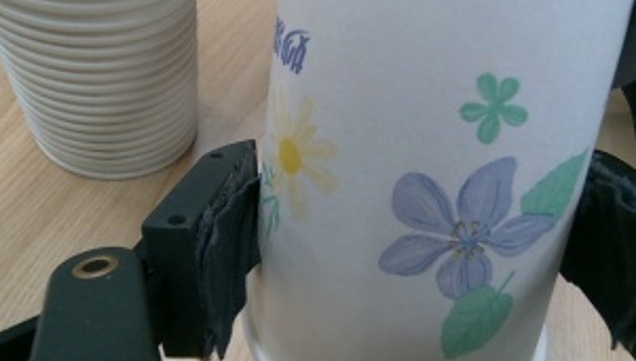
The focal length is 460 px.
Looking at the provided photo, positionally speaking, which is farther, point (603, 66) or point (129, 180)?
point (129, 180)

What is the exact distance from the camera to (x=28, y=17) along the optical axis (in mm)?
147

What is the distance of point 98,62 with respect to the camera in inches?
6.39

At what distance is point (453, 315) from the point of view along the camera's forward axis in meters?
0.076

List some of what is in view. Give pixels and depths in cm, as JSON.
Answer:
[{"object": "flowered cup", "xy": [427, 176], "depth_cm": 6.6}]

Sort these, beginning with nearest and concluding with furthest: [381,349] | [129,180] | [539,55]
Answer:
[539,55], [381,349], [129,180]

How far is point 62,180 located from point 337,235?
0.177 metres

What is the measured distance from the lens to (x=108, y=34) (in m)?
0.154

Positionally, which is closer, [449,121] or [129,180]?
[449,121]

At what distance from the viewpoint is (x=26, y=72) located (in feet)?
0.557

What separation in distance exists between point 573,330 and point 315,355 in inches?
6.89

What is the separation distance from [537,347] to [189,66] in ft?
0.535

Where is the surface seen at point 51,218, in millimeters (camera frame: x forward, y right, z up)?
(198, -109, -15)

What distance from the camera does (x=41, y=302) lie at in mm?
178

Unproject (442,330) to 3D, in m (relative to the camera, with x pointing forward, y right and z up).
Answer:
(0.077, 0.021, -0.026)

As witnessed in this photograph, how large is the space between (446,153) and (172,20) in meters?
0.135

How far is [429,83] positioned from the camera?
6.1cm

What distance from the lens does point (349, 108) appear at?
0.066 metres
